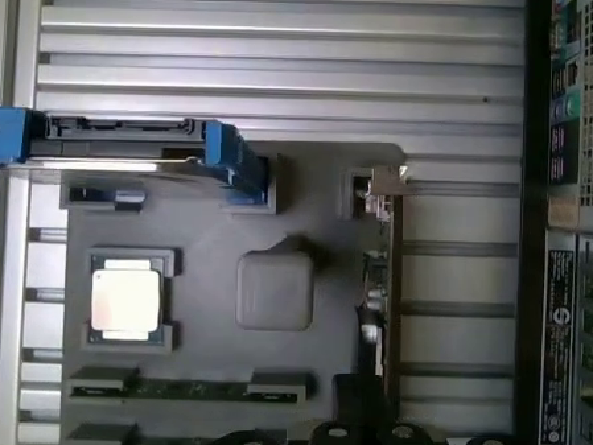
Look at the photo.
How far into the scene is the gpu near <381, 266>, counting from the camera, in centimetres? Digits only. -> 27.2
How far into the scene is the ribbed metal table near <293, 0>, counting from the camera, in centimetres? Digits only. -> 34.4
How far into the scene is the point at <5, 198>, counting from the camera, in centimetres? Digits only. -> 36.0
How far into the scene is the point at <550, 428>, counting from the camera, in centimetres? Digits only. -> 31.9
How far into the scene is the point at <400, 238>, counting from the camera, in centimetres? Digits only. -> 33.3
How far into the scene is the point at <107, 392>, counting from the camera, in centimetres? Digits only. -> 32.2
